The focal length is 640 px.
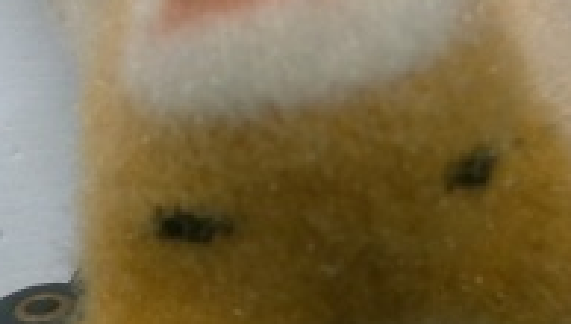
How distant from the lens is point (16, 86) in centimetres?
12.3

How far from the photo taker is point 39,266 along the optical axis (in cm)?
11.1

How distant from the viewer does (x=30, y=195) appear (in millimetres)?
115

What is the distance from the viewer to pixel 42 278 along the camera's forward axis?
0.110 m

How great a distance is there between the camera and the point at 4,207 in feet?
0.376

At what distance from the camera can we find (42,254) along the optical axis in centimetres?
11.2

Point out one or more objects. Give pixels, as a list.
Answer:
- fuzzy fabric (354, 251)

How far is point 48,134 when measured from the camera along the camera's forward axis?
120mm

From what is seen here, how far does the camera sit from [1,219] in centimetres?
11.4
